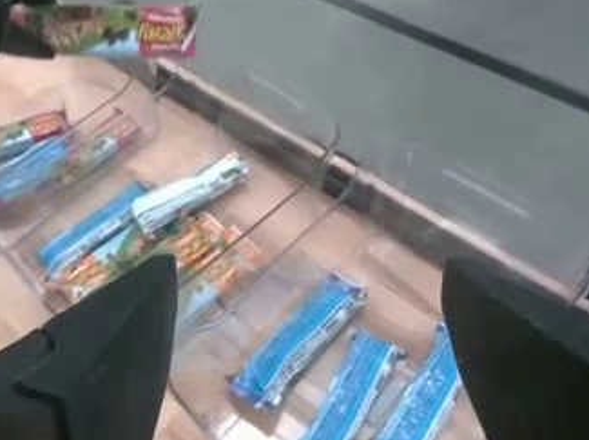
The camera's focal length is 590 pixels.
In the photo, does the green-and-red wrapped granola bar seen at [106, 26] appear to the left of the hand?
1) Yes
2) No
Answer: 1
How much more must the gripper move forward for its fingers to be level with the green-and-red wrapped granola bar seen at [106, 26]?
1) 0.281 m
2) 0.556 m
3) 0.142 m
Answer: 1
